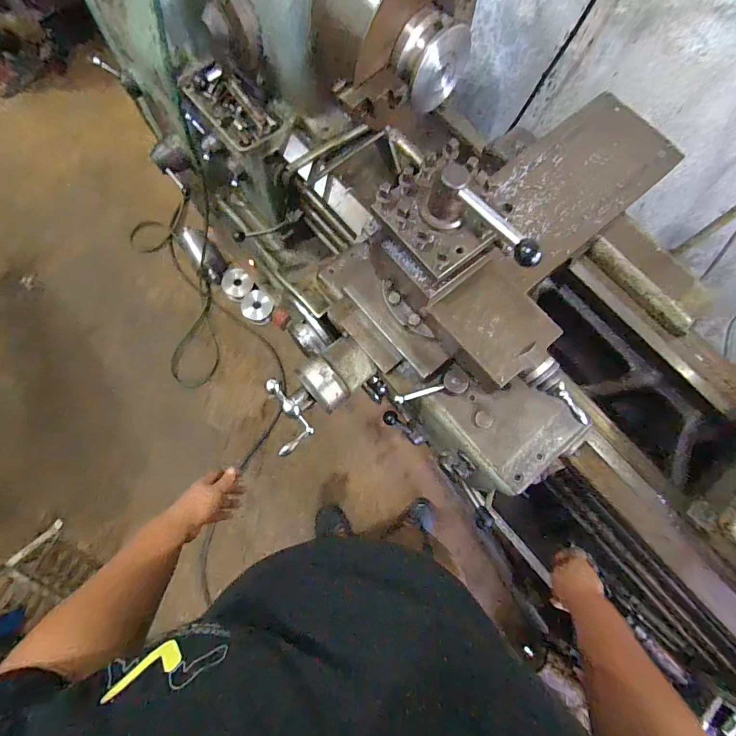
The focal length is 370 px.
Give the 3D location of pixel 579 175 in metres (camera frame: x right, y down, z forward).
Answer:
(0.401, -0.367, 0.708)

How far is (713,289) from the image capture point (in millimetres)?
1080

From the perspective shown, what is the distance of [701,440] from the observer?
0.743 meters

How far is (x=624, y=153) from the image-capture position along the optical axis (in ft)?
2.358

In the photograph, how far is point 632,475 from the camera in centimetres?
68.5

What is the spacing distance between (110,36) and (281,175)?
1.745 feet

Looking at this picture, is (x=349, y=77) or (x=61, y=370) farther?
(x=61, y=370)

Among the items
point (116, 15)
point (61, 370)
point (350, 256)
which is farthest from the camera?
point (61, 370)

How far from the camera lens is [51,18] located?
5.366 feet

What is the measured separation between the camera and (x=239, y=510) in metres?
1.306

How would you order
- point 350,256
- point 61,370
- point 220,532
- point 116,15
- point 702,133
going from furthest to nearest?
point 61,370
point 220,532
point 702,133
point 116,15
point 350,256

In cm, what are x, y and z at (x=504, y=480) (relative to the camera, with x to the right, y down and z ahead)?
(23.0, 19.0, 62.9)

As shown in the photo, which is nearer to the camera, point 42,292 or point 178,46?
point 178,46

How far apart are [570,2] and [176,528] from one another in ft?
4.696

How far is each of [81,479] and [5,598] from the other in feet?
1.240

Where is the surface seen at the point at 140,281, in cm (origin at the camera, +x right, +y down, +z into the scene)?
(-92.5, -35.1, 151.3)

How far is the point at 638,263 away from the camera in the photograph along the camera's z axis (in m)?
0.755

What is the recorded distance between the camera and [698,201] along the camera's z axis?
977mm

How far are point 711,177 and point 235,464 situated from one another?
5.354 ft

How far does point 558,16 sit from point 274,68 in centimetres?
79.3

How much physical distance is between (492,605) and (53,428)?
1731 millimetres

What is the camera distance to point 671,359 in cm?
76.3

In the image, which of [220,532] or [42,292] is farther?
[42,292]
